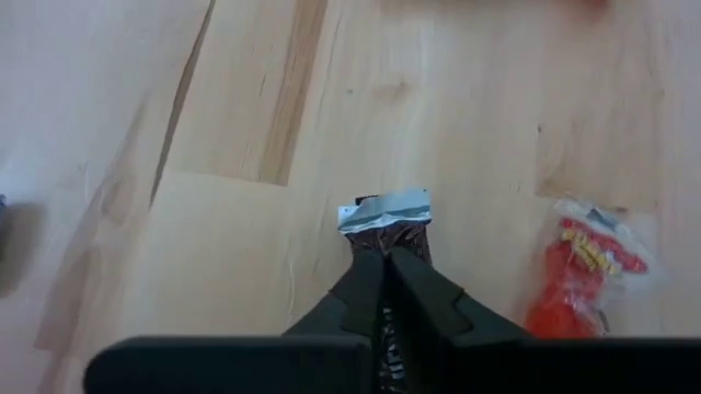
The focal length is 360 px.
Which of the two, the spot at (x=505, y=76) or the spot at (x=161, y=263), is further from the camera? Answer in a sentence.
The spot at (x=505, y=76) is the farther one.
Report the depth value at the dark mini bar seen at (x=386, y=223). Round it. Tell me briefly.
Close to 11 cm.
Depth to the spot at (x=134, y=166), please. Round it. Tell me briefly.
About 12 cm.
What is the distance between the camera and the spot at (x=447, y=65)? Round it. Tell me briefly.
Approximately 14 cm.
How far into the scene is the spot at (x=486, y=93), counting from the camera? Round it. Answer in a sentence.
It's 13 cm away.
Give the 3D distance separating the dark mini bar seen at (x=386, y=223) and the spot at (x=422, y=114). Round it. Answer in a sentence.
My estimate is 5 cm.
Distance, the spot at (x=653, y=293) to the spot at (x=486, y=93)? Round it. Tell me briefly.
Close to 9 cm.
